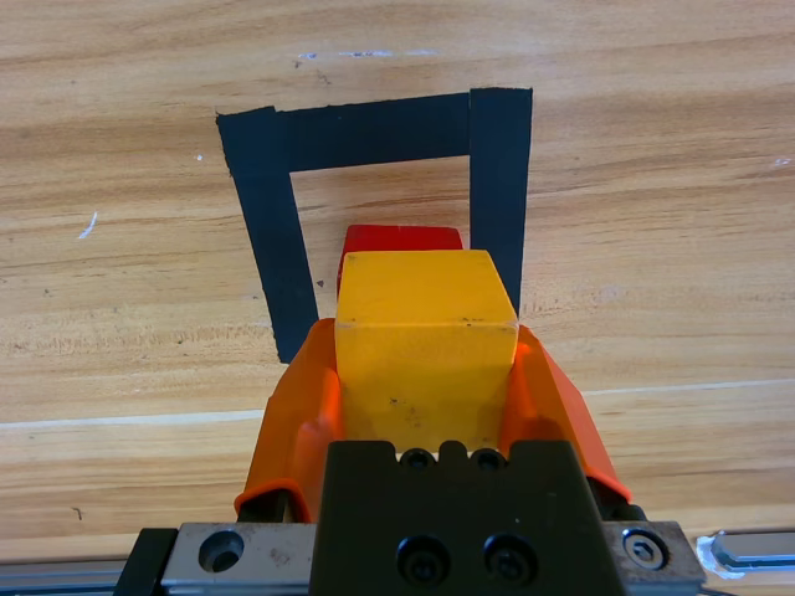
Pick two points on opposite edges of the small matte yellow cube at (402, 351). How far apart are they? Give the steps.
True size ≈ 4.1 cm
Endpoints: (337, 351), (514, 351)
Size in the image = 514 - 337 = 177 px
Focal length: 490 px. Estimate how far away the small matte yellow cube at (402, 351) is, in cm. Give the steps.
Depth = focal length * true size / size in the image = 490 * 4.1 / 177 = 11.4 cm
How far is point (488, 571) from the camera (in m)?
0.064
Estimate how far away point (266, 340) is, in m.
0.207
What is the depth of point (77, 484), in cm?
25.9
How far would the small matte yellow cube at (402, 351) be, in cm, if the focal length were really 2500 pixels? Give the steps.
Depth = focal length * true size / size in the image = 2500 * 4.1 / 177 = 57.9 cm
